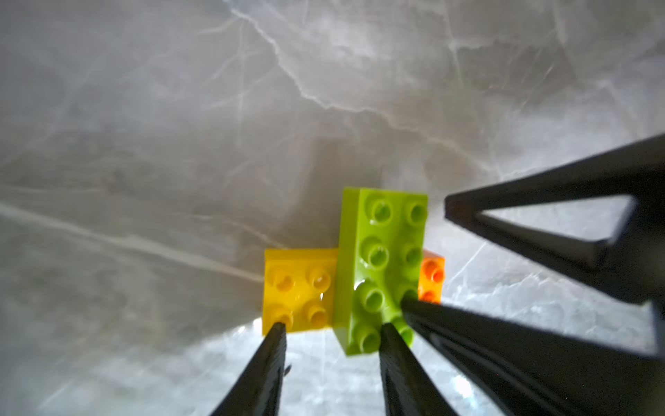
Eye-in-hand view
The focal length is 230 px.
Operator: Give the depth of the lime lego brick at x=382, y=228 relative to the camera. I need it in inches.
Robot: 3.6 inches
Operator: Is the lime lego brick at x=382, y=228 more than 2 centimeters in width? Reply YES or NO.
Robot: YES
